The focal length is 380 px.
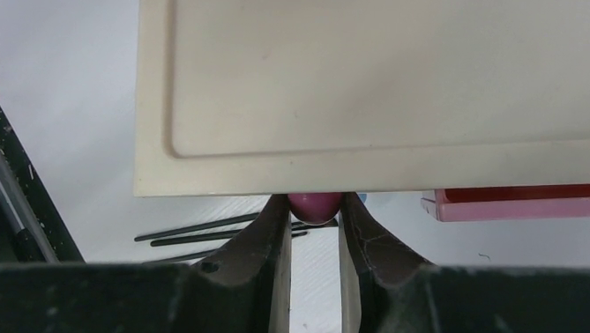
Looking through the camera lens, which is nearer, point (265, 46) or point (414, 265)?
point (414, 265)

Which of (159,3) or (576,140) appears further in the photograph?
(159,3)

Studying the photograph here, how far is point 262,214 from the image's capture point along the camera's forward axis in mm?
112

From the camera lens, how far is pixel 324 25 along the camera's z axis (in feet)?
0.31

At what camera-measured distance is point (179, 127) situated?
103mm

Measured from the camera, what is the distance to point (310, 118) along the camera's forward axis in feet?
0.31

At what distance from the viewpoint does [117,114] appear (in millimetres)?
394

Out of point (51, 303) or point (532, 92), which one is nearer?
point (51, 303)

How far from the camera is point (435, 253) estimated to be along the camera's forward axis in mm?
307

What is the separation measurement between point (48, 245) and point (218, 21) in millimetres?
406

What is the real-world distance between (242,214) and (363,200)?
110 millimetres

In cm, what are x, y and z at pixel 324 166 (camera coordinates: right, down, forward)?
(0.7, 0.0, 9.1)

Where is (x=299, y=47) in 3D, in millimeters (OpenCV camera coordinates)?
(1, -30, 96)

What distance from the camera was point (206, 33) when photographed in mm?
103

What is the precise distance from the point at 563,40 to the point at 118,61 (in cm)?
40.8

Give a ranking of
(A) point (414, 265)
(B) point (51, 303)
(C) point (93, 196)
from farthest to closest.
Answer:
(C) point (93, 196), (A) point (414, 265), (B) point (51, 303)

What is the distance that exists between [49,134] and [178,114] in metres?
0.38

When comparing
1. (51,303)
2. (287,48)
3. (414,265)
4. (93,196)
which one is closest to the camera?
(51,303)

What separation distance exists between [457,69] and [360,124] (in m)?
0.03

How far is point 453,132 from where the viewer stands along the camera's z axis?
8.5 centimetres

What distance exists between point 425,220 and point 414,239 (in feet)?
0.06

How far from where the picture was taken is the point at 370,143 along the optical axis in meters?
0.09

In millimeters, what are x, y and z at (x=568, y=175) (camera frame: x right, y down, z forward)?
(59, 2, 78)
